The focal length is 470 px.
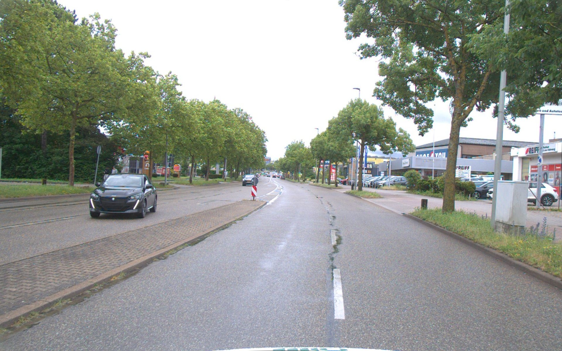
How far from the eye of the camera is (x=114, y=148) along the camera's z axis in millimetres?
50023

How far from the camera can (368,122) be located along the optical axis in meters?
39.7

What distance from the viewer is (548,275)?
24.5ft

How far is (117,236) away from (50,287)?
453 cm

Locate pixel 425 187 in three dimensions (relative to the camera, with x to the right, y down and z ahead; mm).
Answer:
(13696, 1352, 46320)

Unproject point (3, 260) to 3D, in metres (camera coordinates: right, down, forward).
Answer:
(-4.63, 1.37, 7.75)

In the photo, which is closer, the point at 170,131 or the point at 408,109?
the point at 408,109

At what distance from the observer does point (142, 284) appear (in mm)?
6450

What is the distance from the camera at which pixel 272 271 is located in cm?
761

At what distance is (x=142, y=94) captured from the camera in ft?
107

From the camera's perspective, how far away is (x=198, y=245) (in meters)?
10.0

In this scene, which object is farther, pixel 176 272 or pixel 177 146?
pixel 177 146

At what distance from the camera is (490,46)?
973cm

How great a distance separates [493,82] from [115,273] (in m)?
14.6

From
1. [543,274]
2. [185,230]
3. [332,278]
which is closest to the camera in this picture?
[332,278]

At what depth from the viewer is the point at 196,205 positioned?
22524mm

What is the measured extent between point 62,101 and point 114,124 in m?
9.29

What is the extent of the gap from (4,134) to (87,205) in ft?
101

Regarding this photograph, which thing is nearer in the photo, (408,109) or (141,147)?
(408,109)

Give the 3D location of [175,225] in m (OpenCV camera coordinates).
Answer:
(-3.01, 1.36, 12.91)

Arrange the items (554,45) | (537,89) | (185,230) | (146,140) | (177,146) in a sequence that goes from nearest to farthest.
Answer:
1. (554,45)
2. (537,89)
3. (185,230)
4. (146,140)
5. (177,146)

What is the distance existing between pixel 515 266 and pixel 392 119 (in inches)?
1401

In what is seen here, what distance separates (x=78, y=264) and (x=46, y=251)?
1.19 m
